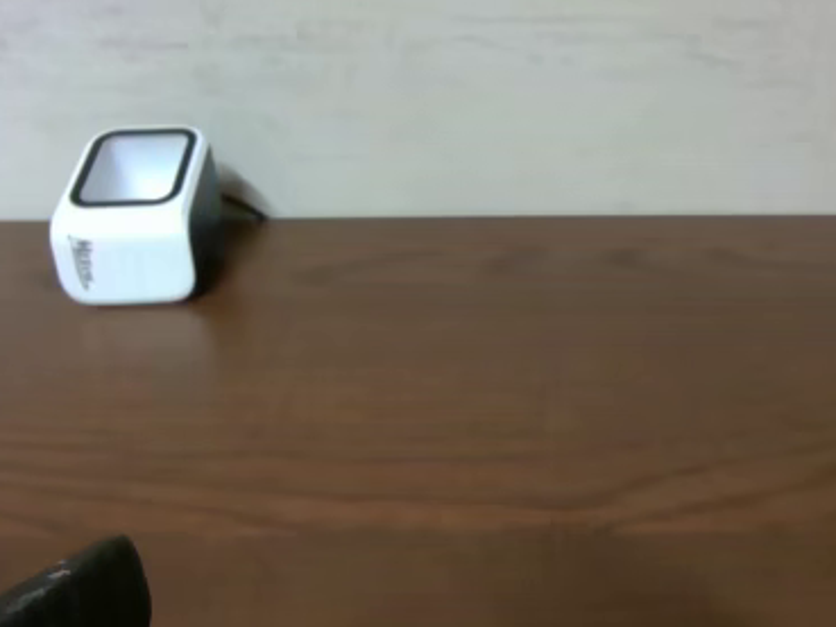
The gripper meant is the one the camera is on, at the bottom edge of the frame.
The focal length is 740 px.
Q: Left/right offset of the scanner with respect to the end effector? A rough figure will do. Answer in a sentence.
A: Seen from the wrist camera, the scanner is offset from the fingertips by 24 centimeters left.
Q: Distance of the scanner from the lens? A rough figure will do. Answer in a sentence.
A: The estimated depth of the scanner from the camera is 46 centimeters.
